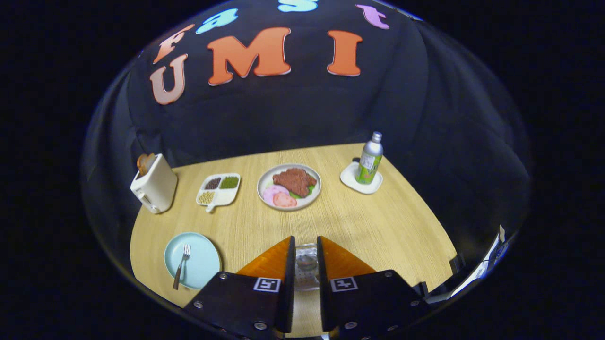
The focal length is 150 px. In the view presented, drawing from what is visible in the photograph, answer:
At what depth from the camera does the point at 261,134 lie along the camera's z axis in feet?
2.164

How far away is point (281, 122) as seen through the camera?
2.057 ft

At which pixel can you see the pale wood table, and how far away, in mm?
(378,227), 357 mm

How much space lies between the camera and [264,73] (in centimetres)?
45.0

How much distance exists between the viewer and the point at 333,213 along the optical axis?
1.327 feet

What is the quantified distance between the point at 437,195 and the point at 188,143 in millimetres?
1357

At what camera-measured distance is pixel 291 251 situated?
11.1 centimetres

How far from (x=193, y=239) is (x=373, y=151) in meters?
0.583

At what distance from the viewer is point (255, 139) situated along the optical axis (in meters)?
0.677

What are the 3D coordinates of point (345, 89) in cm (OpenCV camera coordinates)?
(16.5, -41.3, 53.1)

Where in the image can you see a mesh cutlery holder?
(306, 276)

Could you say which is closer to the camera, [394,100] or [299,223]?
[299,223]

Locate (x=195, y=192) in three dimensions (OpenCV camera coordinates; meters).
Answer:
(-0.428, 0.075, 0.485)

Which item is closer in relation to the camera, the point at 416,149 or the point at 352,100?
the point at 352,100

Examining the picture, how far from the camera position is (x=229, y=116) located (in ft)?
1.872

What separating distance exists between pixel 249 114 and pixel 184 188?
0.459 metres

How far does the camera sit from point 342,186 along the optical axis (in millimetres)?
482

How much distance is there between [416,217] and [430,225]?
0.062m

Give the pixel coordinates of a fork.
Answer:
(181, 265)

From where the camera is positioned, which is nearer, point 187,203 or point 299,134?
point 187,203

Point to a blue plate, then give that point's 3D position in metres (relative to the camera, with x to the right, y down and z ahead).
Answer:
[201,265], at (-0.268, 0.263, 0.259)
